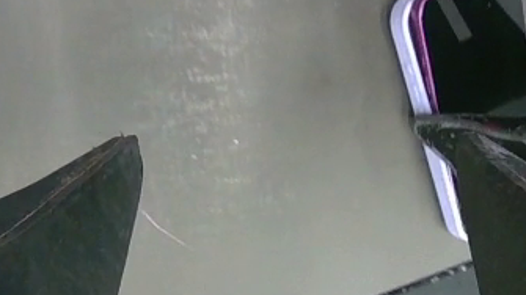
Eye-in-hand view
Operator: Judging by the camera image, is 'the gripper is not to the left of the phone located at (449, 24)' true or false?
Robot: false
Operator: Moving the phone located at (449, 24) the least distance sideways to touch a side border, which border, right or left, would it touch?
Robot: right
